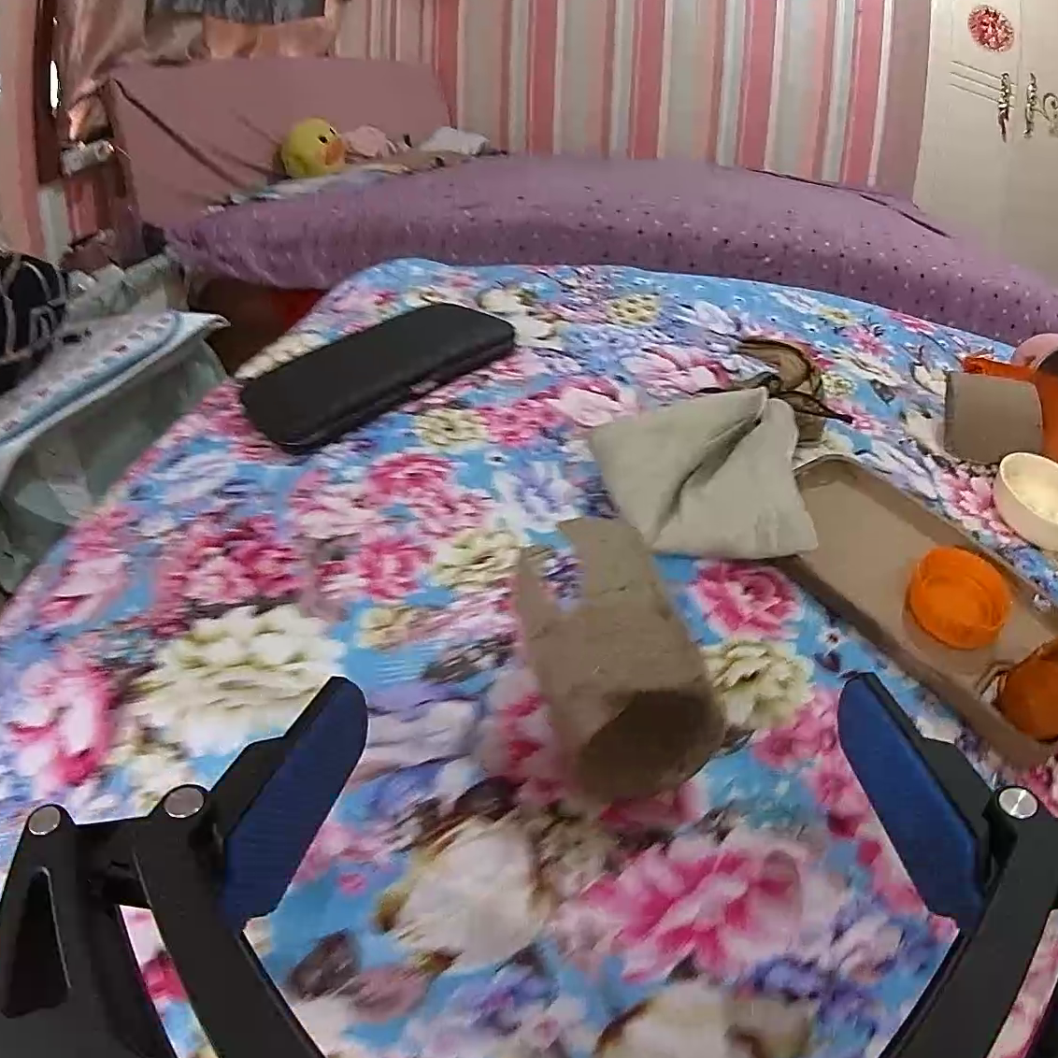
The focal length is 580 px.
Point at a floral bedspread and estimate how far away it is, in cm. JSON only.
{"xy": [161, 636], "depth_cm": 14.9}
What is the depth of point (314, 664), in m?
0.15
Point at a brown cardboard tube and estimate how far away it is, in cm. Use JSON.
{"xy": [619, 675], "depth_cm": 10.3}
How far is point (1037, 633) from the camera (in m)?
0.17
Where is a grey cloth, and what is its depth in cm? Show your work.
Pixel: (703, 468)
Edge pixels: (611, 499), (794, 467)
Apparent size = sqrt((794 - 611)^2 + (499 - 467)^2) = 186 px
Real size: about 6.9 cm
Distance = focal length * real size / apparent size = 580 * 6.9 / 186 = 21.5 cm
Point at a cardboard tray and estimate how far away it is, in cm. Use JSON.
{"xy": [871, 524], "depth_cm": 21.5}
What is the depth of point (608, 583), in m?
0.12
